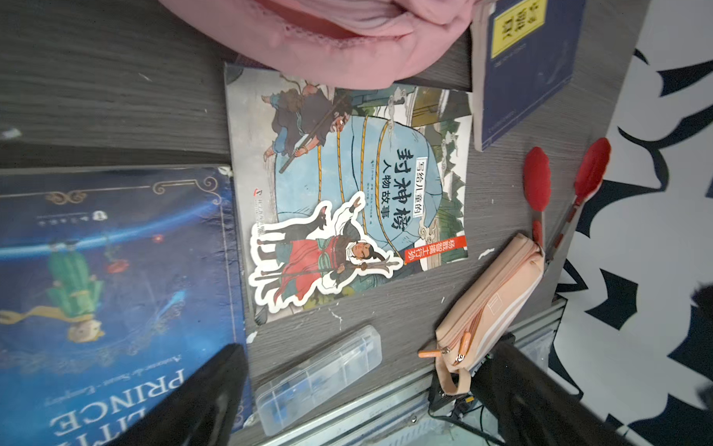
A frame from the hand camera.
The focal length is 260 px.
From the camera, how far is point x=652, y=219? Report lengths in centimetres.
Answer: about 46.1 centimetres
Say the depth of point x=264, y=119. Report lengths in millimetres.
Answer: about 168 millimetres
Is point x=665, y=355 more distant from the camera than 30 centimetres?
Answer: yes
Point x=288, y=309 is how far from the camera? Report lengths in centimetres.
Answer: about 22.0 centimetres
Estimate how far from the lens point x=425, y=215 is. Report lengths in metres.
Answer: about 0.274 metres
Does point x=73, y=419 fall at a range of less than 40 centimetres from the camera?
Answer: yes
